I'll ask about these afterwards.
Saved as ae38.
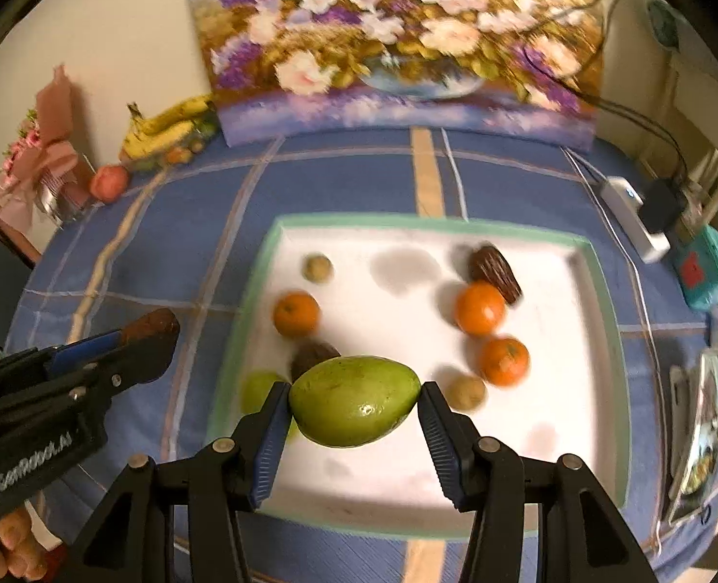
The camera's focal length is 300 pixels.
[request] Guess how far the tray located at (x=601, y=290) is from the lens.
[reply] 189 millimetres
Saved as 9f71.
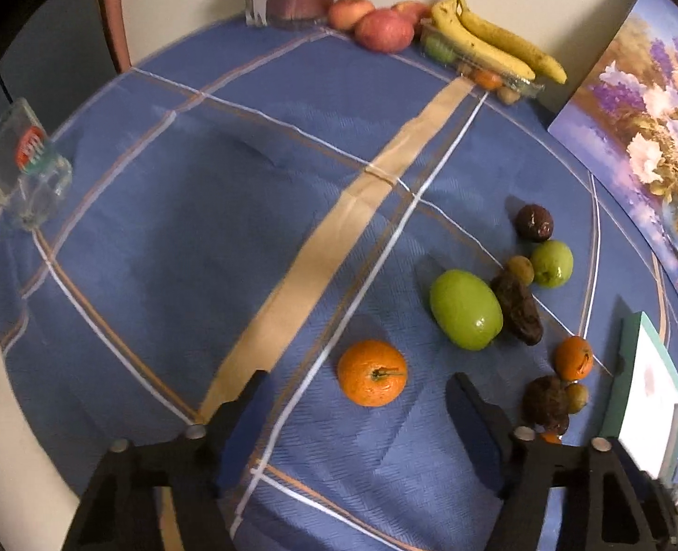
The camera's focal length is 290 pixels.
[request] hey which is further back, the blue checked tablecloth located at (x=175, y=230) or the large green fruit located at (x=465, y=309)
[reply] The blue checked tablecloth
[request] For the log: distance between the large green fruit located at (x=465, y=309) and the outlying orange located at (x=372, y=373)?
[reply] 64 millimetres
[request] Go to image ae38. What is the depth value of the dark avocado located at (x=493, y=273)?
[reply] 206 millimetres
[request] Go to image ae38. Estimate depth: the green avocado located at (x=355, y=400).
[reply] 99 millimetres
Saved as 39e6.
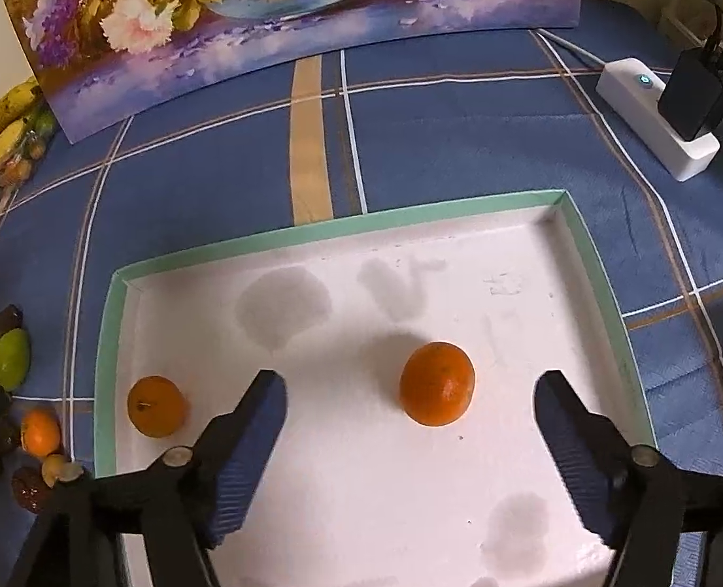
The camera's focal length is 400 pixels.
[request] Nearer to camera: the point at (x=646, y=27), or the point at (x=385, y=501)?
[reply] The point at (x=385, y=501)
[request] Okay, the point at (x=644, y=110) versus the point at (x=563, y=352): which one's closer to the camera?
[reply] The point at (x=563, y=352)
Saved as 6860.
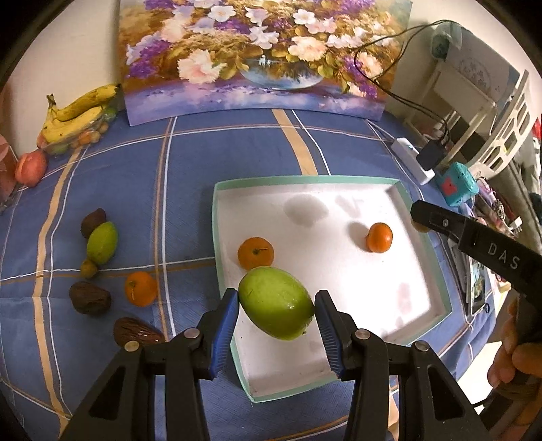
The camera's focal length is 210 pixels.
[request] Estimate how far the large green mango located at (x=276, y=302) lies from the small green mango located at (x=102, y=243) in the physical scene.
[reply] 202 millimetres
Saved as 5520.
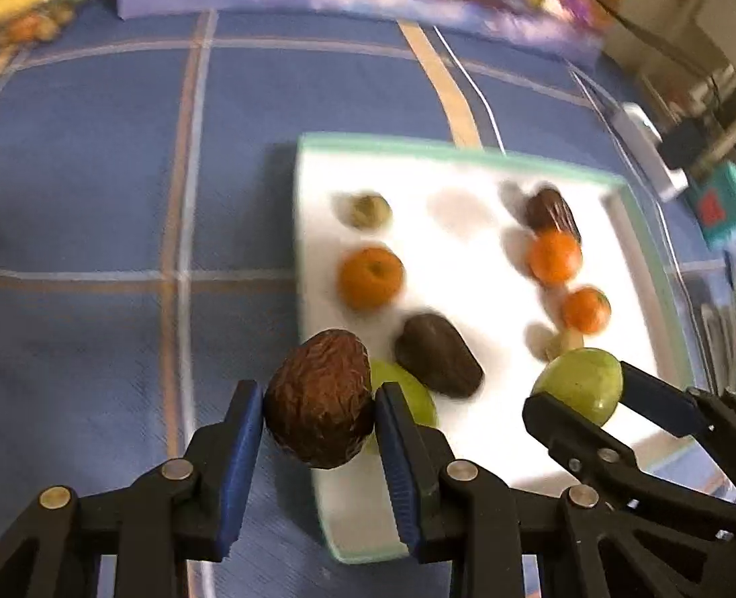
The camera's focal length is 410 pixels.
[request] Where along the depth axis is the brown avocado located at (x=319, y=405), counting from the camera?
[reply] 109 millimetres
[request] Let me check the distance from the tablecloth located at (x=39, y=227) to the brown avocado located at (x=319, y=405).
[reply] 217 millimetres
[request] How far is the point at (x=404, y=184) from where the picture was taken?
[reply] 268 millimetres
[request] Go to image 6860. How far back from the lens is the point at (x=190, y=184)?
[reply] 248 millimetres
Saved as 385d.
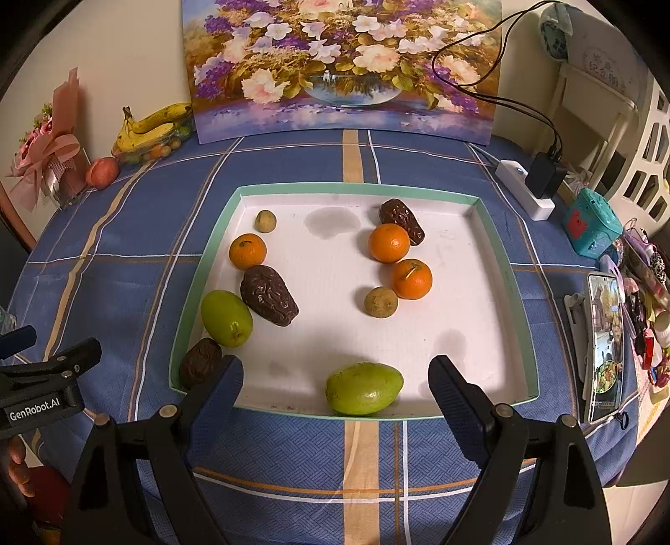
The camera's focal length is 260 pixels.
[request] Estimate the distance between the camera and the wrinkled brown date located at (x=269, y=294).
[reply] 195 millimetres
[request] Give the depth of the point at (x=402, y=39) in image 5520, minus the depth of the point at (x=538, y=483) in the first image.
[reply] 288 millimetres
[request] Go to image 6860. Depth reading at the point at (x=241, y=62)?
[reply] 267 millimetres
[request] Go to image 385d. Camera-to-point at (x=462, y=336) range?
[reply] 200 millimetres
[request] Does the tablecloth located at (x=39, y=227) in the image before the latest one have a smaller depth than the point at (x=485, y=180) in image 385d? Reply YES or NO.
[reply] YES
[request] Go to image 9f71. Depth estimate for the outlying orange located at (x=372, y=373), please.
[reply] 141 millimetres
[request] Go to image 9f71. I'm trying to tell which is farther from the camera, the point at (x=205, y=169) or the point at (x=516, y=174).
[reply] The point at (x=516, y=174)
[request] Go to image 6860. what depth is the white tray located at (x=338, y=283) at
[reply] 225 millimetres
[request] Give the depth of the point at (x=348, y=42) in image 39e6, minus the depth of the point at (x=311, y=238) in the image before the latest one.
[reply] 87 millimetres
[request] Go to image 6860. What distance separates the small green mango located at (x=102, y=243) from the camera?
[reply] 170 millimetres
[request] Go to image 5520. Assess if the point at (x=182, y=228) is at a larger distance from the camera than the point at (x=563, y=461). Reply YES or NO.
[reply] YES
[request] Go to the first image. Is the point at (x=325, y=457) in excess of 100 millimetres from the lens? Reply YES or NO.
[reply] YES
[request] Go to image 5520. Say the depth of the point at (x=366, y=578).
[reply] 171 millimetres
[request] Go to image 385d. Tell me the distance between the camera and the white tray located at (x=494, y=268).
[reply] 227 millimetres
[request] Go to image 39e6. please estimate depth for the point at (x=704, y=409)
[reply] 161 millimetres
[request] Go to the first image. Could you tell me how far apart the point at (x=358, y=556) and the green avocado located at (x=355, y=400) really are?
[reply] 136 millimetres
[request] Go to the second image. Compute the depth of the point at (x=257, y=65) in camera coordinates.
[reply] 256 millimetres
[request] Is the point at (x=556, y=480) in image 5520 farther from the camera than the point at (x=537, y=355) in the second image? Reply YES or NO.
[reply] YES
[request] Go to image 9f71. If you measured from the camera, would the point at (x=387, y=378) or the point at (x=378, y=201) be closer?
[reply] The point at (x=387, y=378)
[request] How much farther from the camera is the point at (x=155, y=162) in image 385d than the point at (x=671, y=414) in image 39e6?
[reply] 230 millimetres
